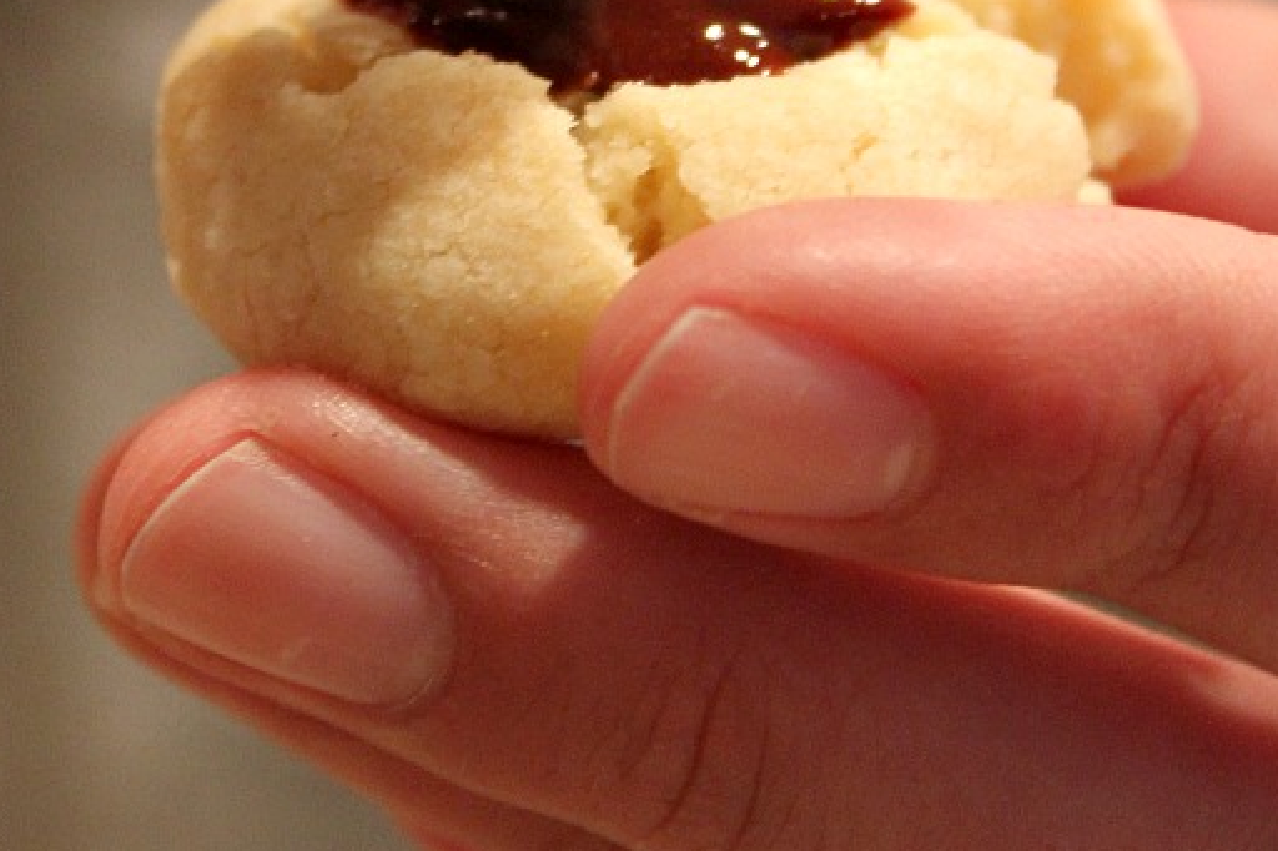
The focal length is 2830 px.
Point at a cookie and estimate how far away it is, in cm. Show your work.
Position in the image: (585, 190)
Endpoints: (165, 243), (1169, 33)
Apparent span = √((1169 − 165)² + (243 − 33)²) = 1026 px
Actual span ≈ 4.1 cm
Distance = focal length × actual span / apparent span = 2830 × 4.1 / 1026 = 11.3 cm
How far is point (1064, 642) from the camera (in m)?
0.114
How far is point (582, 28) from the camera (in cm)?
11.5
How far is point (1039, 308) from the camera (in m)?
0.100
